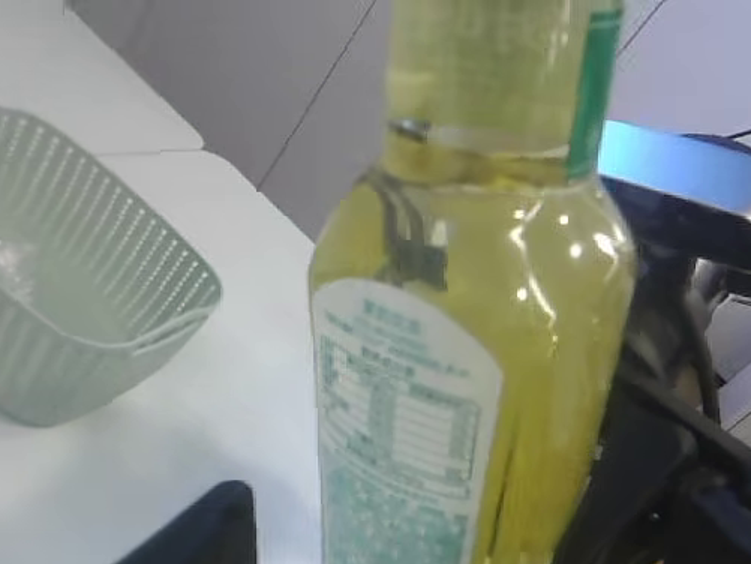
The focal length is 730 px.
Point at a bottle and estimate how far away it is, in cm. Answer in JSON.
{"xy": [472, 270], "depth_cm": 14.2}
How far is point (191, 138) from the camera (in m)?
0.87
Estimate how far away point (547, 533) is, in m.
0.18
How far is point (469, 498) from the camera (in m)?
0.16
